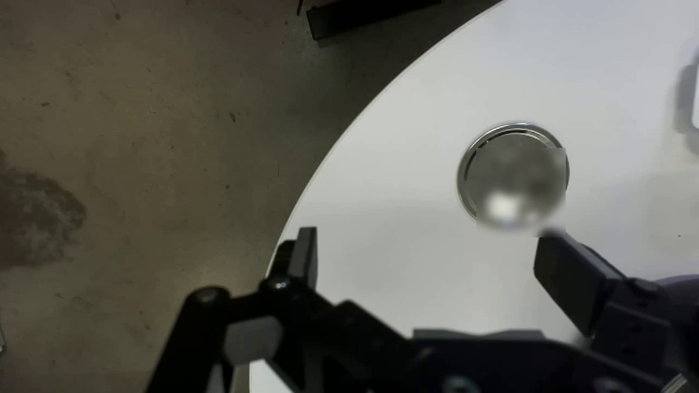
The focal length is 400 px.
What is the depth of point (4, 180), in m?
1.260
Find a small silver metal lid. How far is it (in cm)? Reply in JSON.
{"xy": [513, 175], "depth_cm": 37.9}
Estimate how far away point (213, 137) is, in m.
1.199
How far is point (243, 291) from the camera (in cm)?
131.6
